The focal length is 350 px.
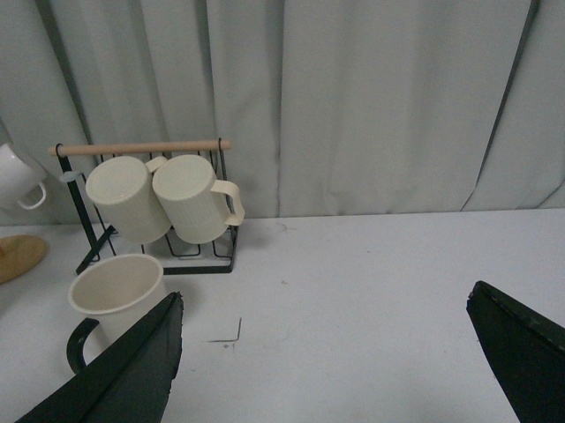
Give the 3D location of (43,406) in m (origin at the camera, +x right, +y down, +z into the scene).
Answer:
(-0.042, 0.034, 0.062)

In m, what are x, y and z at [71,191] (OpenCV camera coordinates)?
(-0.300, -0.034, 0.496)

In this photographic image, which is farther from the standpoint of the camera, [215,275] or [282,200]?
[282,200]

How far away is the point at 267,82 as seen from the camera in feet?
1.60

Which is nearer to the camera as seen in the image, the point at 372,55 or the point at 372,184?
the point at 372,55

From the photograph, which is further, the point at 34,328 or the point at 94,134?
the point at 94,134

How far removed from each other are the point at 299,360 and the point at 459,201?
0.42 m

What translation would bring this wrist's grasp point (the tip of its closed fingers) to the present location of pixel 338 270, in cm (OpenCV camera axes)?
(7.4, 5.7, 41.5)

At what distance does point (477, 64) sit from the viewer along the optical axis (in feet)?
1.56

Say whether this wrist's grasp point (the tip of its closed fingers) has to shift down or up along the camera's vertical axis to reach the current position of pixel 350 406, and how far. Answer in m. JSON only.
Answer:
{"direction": "down", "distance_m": 0.162}

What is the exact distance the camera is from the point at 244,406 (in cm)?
33.9

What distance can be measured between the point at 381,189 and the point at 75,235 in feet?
1.77

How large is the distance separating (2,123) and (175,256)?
1.046 feet

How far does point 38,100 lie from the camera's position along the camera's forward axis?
48.9 centimetres

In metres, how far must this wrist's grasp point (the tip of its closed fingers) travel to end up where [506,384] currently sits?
0.05

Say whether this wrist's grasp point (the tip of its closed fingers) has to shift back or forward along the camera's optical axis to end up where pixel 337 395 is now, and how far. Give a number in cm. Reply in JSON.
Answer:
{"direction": "forward", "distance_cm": 24.8}

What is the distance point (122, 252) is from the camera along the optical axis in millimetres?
550

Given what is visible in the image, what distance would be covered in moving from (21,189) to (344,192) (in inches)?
19.32

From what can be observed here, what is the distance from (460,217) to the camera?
63.3 centimetres

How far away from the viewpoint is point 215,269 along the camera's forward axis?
20.05 inches

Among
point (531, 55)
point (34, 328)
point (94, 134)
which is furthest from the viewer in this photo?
point (94, 134)

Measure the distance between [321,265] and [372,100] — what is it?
0.827 feet

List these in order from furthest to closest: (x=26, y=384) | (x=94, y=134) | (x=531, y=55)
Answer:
(x=94, y=134), (x=531, y=55), (x=26, y=384)

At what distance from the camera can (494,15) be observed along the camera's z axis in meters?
0.44

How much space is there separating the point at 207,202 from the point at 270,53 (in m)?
0.22

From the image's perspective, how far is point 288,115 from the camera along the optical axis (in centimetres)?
50.9

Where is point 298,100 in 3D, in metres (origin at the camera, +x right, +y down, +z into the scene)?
(0.022, -0.164, 0.495)
